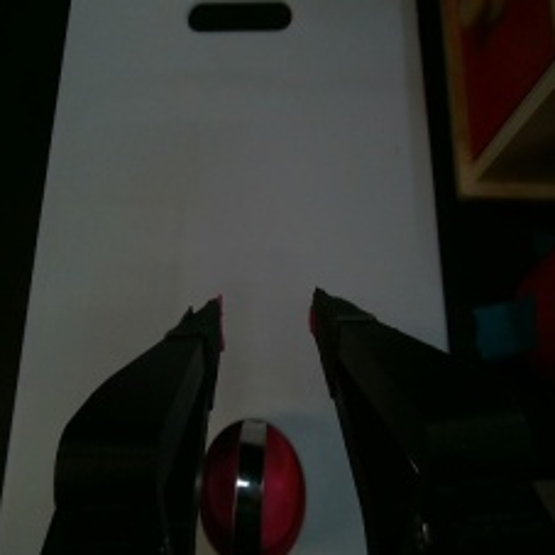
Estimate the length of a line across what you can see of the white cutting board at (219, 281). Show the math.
Physical span ≈ 25.4 cm
Edges: (38, 256), (443, 312)
Span in the image = √((443 - 38)² + (312 - 256)²) = 409 px
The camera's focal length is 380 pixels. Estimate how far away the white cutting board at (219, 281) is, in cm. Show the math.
Distance = focal length × physical span / span in the image = 380 × 25.4 / 409 = 23.6 cm
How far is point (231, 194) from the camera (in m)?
0.249
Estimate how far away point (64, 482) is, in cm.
7.0
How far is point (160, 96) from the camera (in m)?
0.268
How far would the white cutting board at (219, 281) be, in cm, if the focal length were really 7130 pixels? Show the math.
Distance = focal length × physical span / span in the image = 7130 × 25.4 / 409 = 442.8 cm
